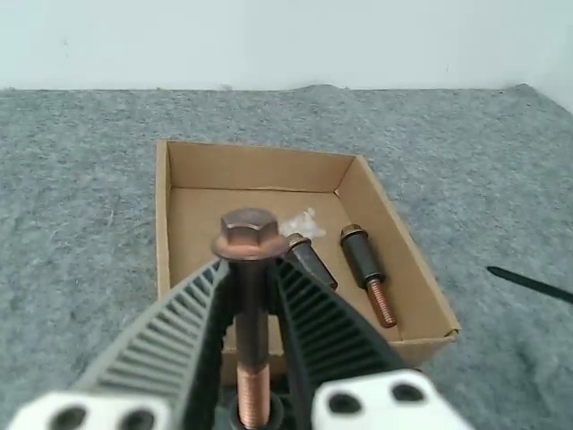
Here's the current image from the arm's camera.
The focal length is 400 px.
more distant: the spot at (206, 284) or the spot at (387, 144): The spot at (387, 144)
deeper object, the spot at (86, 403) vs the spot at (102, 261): The spot at (102, 261)
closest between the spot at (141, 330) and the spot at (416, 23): The spot at (141, 330)
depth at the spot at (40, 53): 33.2 cm
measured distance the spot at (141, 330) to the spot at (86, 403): 2.2 cm
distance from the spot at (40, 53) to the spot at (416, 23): 36.9 cm
